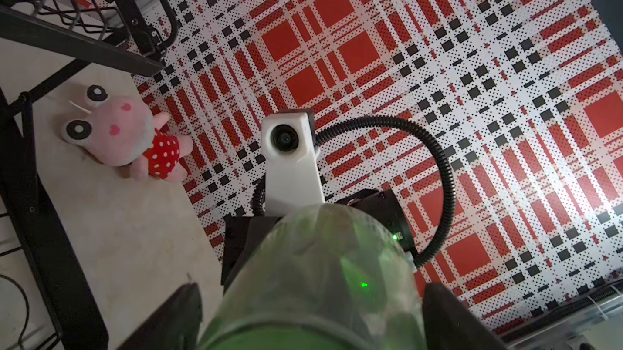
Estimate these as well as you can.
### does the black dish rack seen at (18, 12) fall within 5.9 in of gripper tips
No.

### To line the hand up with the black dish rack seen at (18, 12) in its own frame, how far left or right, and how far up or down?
Left 6.1 in / up 2.8 in.

